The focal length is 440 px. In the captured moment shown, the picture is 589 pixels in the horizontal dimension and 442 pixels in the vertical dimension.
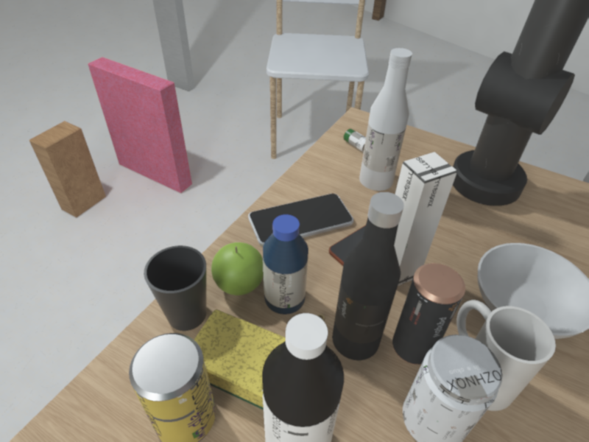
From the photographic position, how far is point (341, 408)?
49.7cm

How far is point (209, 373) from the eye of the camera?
1.602ft

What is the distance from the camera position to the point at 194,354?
0.407 m

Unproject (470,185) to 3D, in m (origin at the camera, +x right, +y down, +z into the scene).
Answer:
(0.293, -0.059, 0.736)

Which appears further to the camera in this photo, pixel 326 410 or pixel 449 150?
pixel 449 150

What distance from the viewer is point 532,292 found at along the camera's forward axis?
2.015 ft

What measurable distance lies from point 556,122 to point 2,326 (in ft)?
9.258

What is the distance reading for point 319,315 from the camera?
22.78 inches

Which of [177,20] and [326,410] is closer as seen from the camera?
[326,410]

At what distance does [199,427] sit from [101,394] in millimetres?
136

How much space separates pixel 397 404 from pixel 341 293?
147mm

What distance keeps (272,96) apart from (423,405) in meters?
1.711

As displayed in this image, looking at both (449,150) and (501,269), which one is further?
(449,150)

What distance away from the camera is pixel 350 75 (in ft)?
6.140

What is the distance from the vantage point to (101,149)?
2223 millimetres

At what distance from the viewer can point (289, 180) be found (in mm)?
781

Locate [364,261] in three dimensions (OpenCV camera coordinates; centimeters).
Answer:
(6.9, 4.0, 43.3)
